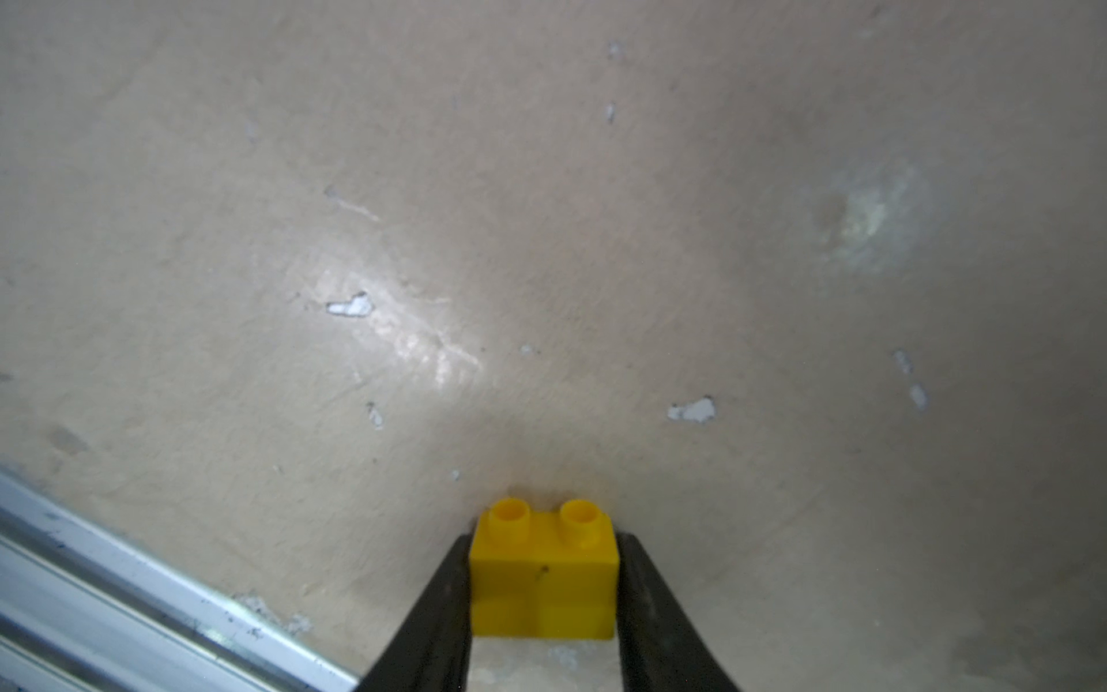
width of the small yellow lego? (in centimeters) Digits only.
3.1
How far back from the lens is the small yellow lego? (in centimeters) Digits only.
8.1
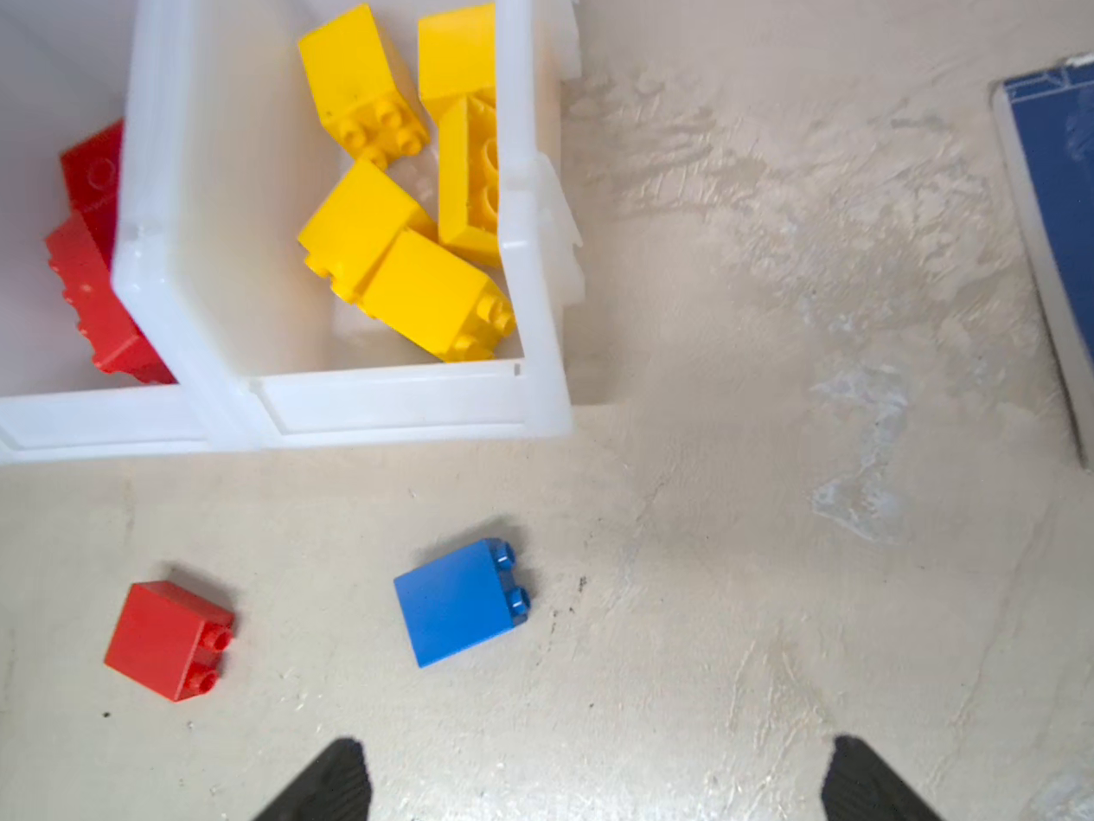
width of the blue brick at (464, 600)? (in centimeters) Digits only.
4.1
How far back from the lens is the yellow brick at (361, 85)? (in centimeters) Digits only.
22.0
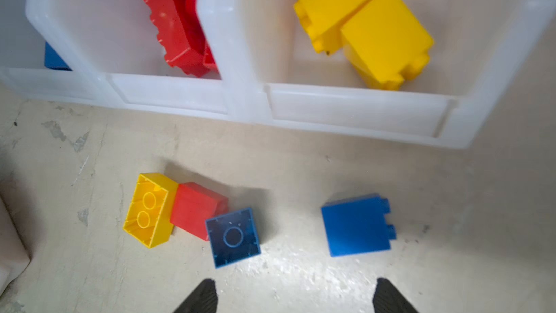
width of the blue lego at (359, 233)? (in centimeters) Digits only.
3.8
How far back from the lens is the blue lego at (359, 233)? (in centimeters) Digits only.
14.7
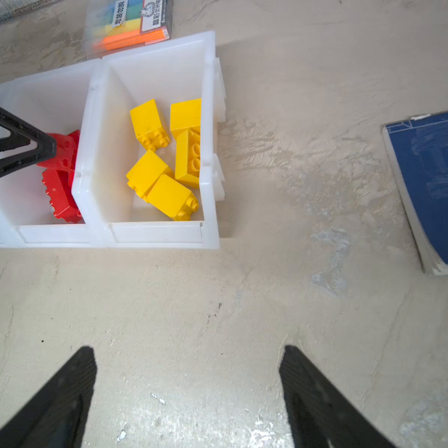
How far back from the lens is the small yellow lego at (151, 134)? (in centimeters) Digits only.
28.2
